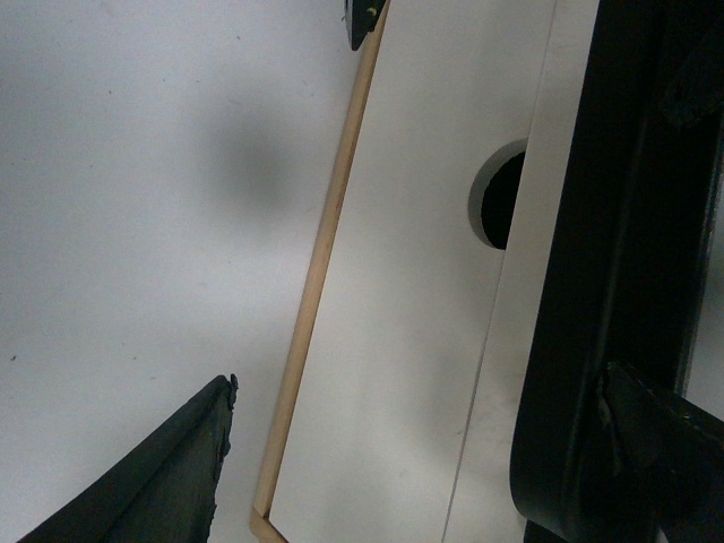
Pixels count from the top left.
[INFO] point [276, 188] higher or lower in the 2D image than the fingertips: higher
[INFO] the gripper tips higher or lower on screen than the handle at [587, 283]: lower
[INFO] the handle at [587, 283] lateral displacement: 4 cm right
